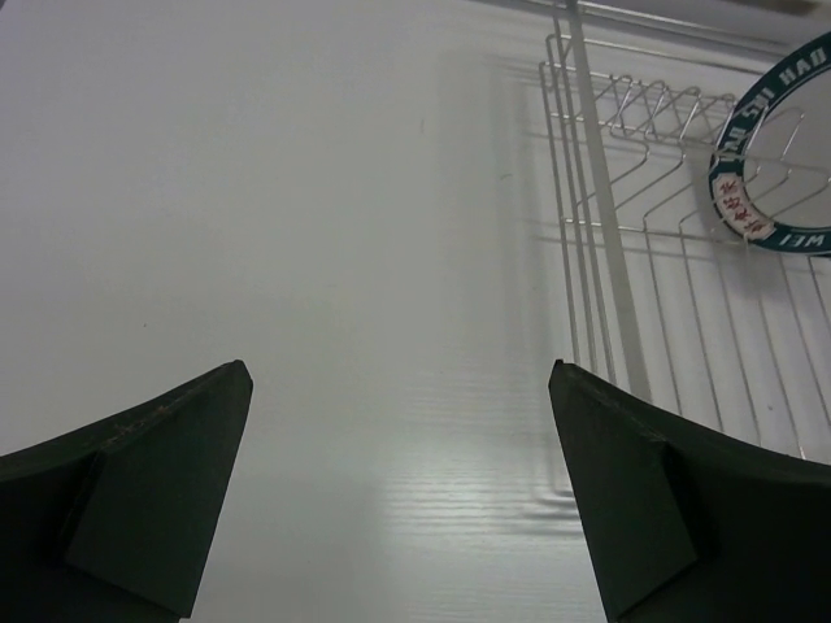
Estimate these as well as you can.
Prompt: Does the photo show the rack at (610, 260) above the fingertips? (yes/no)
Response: yes

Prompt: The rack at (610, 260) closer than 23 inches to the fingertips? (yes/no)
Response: yes

